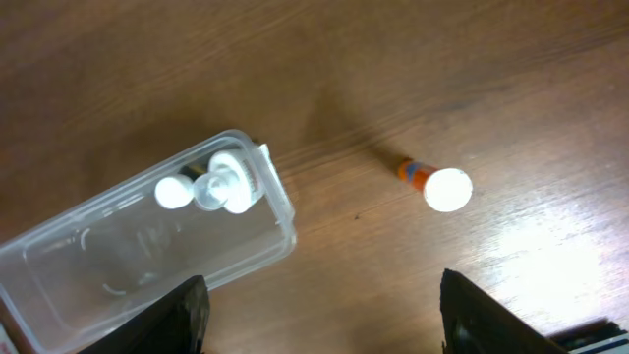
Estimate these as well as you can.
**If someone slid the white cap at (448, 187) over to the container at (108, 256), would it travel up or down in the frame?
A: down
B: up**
A

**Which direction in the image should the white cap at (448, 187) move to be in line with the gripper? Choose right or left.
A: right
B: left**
B

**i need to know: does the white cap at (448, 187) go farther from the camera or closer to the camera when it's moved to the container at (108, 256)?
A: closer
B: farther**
B

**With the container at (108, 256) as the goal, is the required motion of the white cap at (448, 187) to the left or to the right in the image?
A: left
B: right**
A

